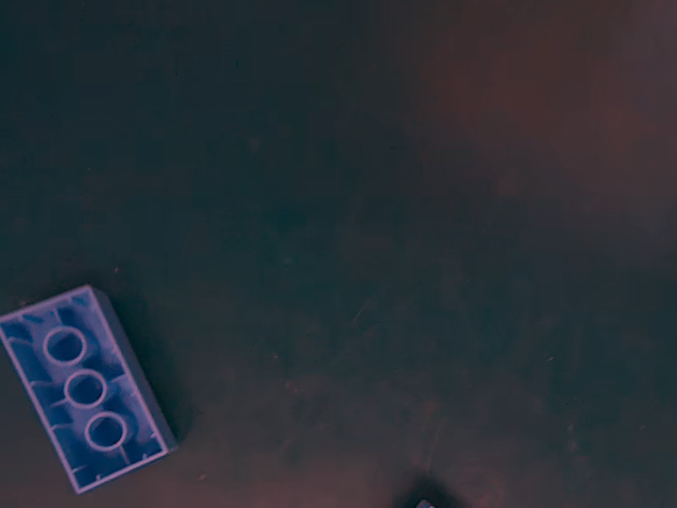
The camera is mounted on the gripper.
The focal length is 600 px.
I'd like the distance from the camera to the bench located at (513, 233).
The range from the camera to the bench located at (513, 233) is 291 mm.

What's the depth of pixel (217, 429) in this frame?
The distance between the lens and pixel (217, 429) is 271 mm.

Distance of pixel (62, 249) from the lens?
The estimated depth of pixel (62, 249) from the camera is 283 mm.

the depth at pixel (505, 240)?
As far as I can tell, pixel (505, 240) is 291 mm from the camera.

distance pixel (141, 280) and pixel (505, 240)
The actual distance between pixel (141, 280) and pixel (505, 240) is close to 159 mm.

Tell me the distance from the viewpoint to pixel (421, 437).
The depth at pixel (421, 437) is 272 mm.

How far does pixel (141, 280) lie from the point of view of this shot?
Pixel (141, 280) lies at roughly 282 mm from the camera.

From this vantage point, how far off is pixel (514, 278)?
The photo places pixel (514, 278) at a depth of 287 mm.

